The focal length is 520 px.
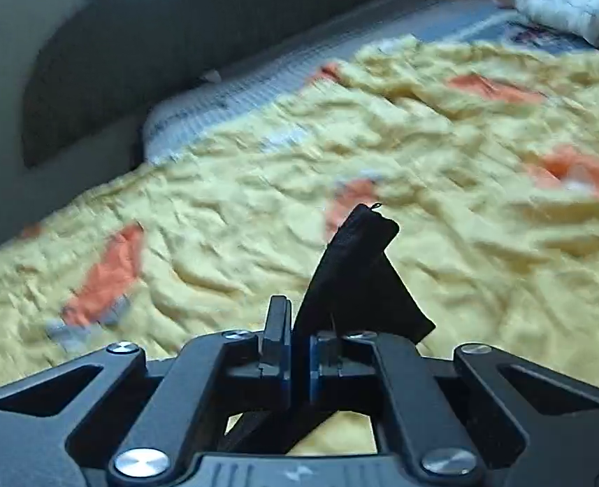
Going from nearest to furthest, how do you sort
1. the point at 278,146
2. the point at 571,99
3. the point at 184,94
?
the point at 571,99
the point at 278,146
the point at 184,94

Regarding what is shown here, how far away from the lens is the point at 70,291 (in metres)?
0.537

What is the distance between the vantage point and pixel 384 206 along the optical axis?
16.90 inches

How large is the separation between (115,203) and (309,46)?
0.727 m

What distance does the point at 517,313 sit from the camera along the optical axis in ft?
0.908

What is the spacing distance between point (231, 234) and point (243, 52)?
1.041 m

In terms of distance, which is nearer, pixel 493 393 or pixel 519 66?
pixel 493 393

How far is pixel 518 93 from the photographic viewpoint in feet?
1.637

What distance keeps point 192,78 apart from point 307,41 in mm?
351

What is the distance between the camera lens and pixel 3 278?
65.7 centimetres

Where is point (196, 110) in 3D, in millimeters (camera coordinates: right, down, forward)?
(-226, -289, 1103)

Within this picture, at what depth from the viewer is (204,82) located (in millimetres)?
1329

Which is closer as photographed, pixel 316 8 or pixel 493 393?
pixel 493 393

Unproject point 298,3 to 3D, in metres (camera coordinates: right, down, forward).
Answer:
(-0.002, -0.669, 1.361)

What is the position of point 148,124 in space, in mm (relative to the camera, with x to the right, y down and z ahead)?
(-371, -285, 1222)

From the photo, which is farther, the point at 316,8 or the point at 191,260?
the point at 316,8

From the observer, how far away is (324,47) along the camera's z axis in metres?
1.136

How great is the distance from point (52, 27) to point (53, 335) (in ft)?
3.768

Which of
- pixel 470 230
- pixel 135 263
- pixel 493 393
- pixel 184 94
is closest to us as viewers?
pixel 493 393

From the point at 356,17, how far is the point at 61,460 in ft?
4.689

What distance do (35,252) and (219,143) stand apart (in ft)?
1.032

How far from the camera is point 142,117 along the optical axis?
1.423 meters

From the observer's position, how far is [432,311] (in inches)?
12.14
